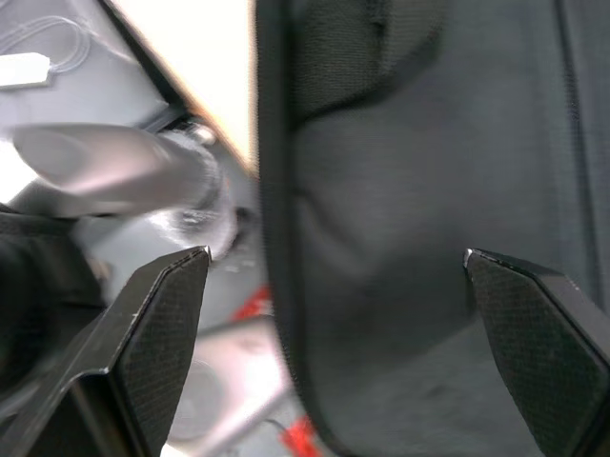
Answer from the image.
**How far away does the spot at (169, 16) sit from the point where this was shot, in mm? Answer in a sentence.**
Relative to the camera, the spot at (169, 16) sits at a depth of 186 millimeters.

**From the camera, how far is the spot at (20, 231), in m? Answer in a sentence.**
The distance between the lens and the spot at (20, 231) is 0.255 meters.

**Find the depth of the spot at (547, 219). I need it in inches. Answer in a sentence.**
The estimated depth of the spot at (547, 219) from the camera is 4.7 inches.

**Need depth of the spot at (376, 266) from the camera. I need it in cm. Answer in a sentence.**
The distance between the lens and the spot at (376, 266) is 11.3 centimeters.

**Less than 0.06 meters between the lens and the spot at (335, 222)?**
no

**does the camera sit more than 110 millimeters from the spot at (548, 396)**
no

